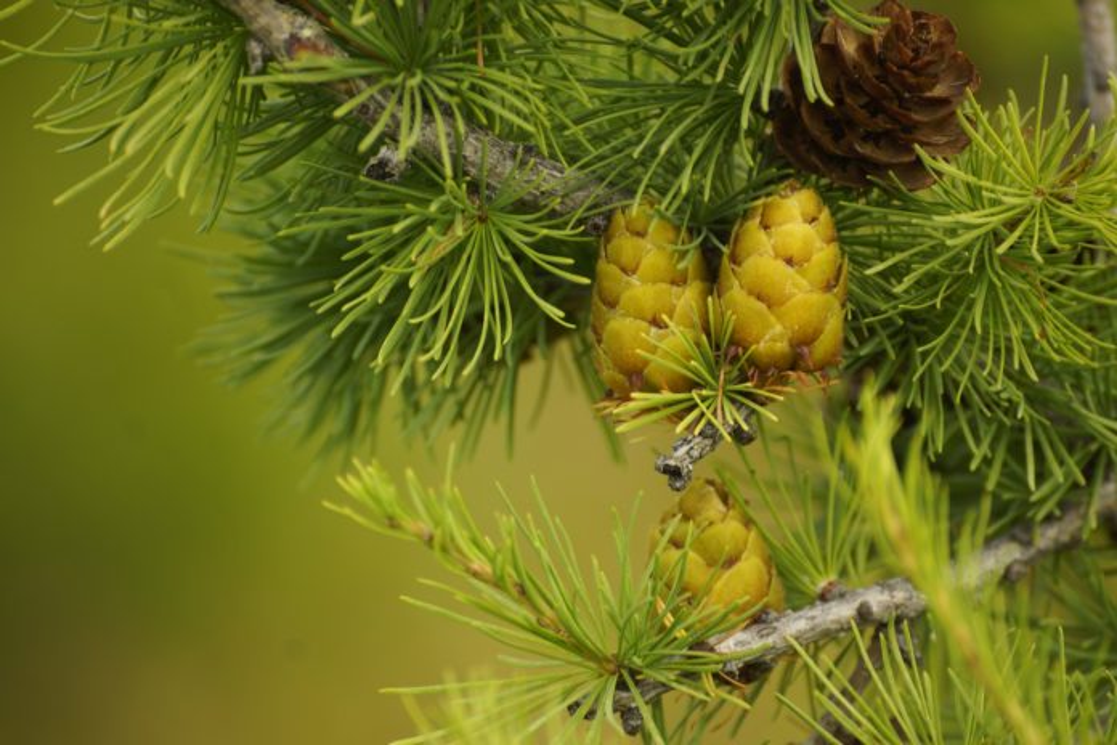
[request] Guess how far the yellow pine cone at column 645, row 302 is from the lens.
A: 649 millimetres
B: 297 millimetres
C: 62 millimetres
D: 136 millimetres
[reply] B
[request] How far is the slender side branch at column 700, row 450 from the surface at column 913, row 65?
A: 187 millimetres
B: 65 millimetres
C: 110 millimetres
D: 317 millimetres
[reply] B
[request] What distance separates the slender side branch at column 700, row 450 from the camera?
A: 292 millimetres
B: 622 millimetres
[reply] A
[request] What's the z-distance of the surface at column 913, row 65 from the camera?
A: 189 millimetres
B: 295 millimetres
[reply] B
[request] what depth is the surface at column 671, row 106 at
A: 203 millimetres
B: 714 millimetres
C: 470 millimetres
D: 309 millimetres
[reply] D
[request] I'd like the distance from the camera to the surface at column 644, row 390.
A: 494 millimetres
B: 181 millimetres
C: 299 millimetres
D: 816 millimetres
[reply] C
